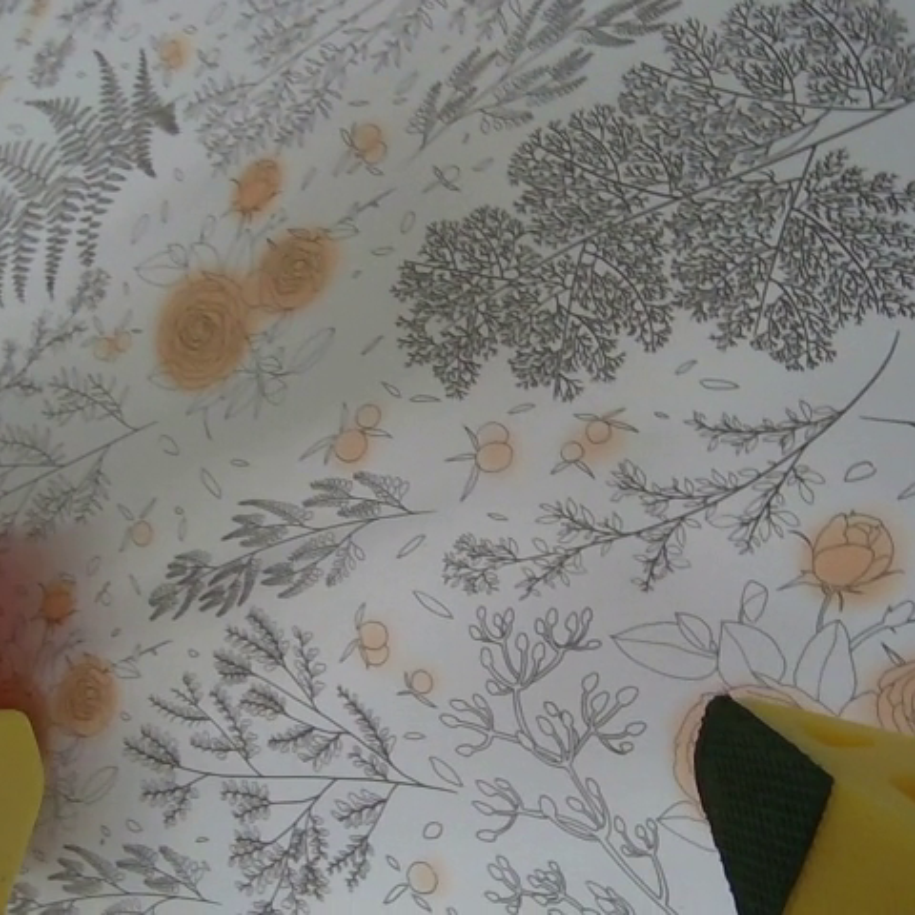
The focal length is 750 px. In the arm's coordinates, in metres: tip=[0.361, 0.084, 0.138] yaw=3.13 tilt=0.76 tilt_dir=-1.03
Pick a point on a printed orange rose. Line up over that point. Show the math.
Printed orange rose: pixel (84, 696)
Where the gripper would land: (572, 663)
Gap right in the picture ≈ -0.179 m
Gap up in the picture ≈ -0.016 m
Picture right, in the arm's axes = (cos(yaw), sin(yaw)) = (cos(3.13), sin(3.13)) = (-1.000, 0.012)
Picture up, in the arm's axes = (-sin(yaw), cos(yaw)) = (-0.012, -1.000)
Move = gap right × picture right + gap up × picture up = -0.179 × (-1.000, 0.012) + (-0.016) × (-0.012, -1.000) = (0.179, 0.014) m
New position = tip + move = (0.361, 0.084) + (0.179, 0.014) = (0.540, 0.098) m
Length of the move = √(0.179² + 0.014²) = 0.180 m
Already lined up (within 0.02 m)? 0.180 ≥ 0.02, so no
